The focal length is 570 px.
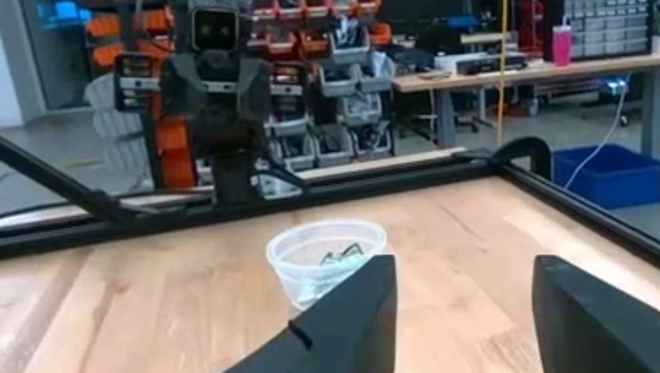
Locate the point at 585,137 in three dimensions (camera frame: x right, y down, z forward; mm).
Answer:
(1770, -343, 3766)

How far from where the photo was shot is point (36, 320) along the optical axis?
1.833 ft

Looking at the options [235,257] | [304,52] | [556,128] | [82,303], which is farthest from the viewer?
[556,128]

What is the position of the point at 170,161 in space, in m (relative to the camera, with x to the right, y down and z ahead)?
(-0.671, -0.106, 2.555)

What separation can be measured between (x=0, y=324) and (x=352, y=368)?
1.928 ft

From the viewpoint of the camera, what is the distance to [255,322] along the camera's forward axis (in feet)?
1.629

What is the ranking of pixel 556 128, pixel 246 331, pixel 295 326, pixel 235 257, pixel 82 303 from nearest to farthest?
pixel 295 326 → pixel 246 331 → pixel 82 303 → pixel 235 257 → pixel 556 128

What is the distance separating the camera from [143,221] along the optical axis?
732 mm

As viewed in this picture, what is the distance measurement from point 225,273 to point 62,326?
14.8 centimetres

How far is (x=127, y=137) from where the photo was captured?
102.96 inches

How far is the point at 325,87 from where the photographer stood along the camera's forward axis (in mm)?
2270

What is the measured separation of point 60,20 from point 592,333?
6150 millimetres

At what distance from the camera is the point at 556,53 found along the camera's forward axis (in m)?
2.439

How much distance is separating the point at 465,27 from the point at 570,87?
3.462ft

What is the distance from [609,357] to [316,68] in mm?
2269

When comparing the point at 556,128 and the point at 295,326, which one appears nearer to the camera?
the point at 295,326

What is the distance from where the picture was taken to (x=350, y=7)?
2.202m

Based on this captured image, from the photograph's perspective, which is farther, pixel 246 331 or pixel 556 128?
pixel 556 128

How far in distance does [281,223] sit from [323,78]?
163.5 centimetres

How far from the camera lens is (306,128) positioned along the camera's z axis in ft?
7.617

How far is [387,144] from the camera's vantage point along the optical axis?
2.450 meters

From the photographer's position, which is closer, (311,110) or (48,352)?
(48,352)

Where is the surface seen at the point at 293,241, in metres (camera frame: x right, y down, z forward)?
(-0.031, 0.050, 0.531)
